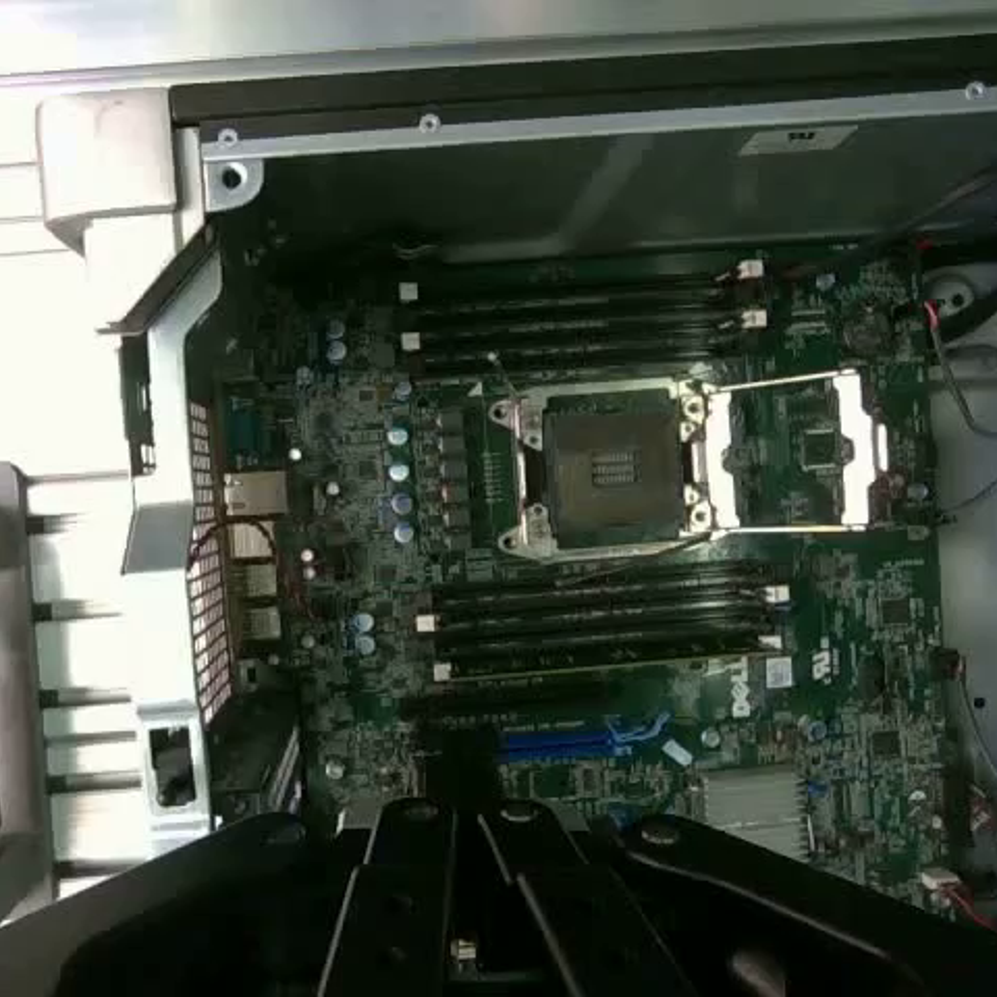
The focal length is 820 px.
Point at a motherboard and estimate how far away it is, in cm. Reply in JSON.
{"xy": [582, 524], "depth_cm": 35.0}
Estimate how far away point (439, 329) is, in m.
0.343
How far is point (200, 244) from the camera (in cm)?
20.8
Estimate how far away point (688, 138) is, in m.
0.238
